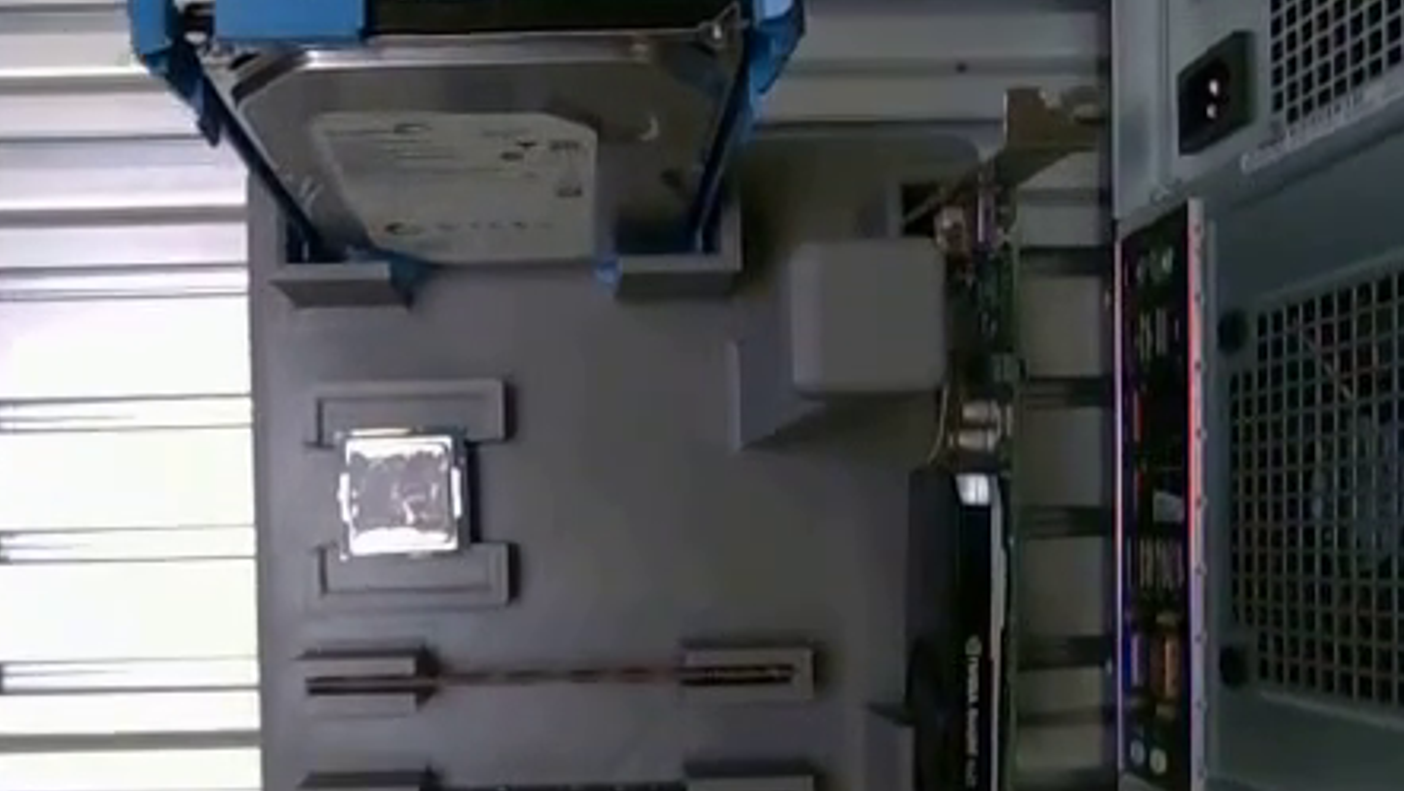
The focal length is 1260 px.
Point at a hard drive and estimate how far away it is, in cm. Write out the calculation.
Pixel: (455, 106)
Edge pixels: (183, 95), (758, 104)
Size in pixels = sqrt((758 - 183)**2 + (104 - 95)**2) = 575 px
Physical size ~ 11.1 cm
Depth = focal length * physical size / size in pixels = 1260 * 11.1 / 575 = 24.3 cm
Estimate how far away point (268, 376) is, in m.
0.366
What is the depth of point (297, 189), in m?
0.293
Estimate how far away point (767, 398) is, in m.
0.324
